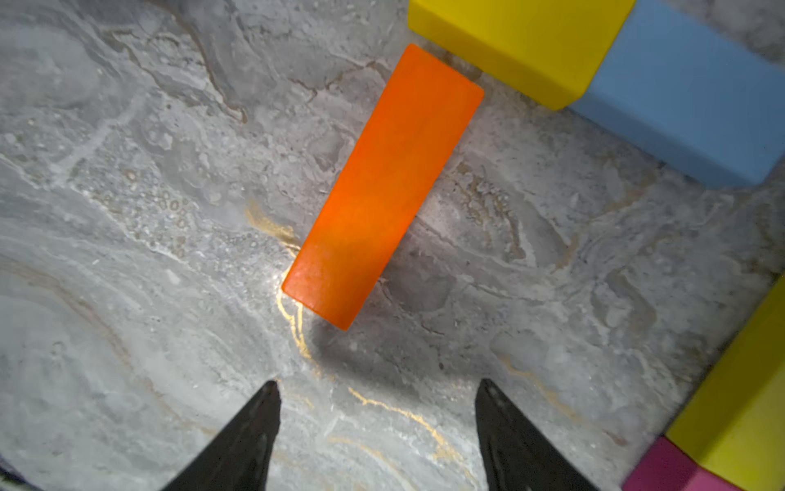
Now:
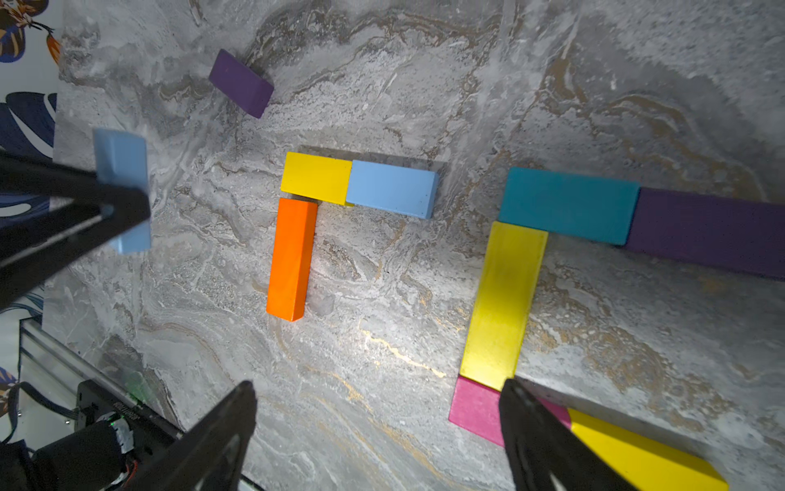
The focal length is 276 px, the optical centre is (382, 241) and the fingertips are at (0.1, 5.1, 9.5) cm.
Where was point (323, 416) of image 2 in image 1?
[370, 478]
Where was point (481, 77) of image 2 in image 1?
out of view
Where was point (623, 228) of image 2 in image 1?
out of view
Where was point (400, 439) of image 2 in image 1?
out of view
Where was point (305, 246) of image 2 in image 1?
[440, 164]
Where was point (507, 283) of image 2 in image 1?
out of view
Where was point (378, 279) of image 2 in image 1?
[561, 270]
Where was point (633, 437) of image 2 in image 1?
out of view
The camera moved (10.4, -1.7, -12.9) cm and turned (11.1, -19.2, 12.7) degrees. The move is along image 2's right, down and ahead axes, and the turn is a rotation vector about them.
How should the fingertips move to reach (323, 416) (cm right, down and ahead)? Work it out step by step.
Match in image 1: (370, 478)
Lens distortion: small
Corrected for the turn = (370, 478) rotated by (-11.1, 19.2, -12.7) degrees = (553, 604)
Shift in x = 553 − 323 = 230 px
Pixels from centre = 553 − 382 = 171 px
Depth = (focal length × move right − pixels from centre × move ahead) ÷ shift = (276 × 10.4 − 171 × (-12.9)) ÷ 230 = (2870.4 − (-2205.9)) ÷ 230 = 5076.3 ÷ 230 = 22.1 cm
Right of the camera ≈ -4.7 cm
Down from the camera ≈ 13.1 cm
From the fingertips = (right, down, depth) − fingertips = (-4.7, 13.1, 22.1) − (0.1, 5.1, 9.5) = (-4.8, 8.0, 12.6) cm
Between the fingers? no
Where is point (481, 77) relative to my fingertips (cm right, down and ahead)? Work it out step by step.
Match in image 1: out of view, so can't triangulate
Depth ≈ 17.9 cm
Right of the camera ≈ 6.5 cm
Down from the camera ≈ -9.9 cm
From the fingertips = (right, down, depth) − fingertips = (6.5, -9.9, 17.9) − (0.1, 5.1, 9.5) = (6.4, -15.0, 8.4) cm
Between the fingers? no
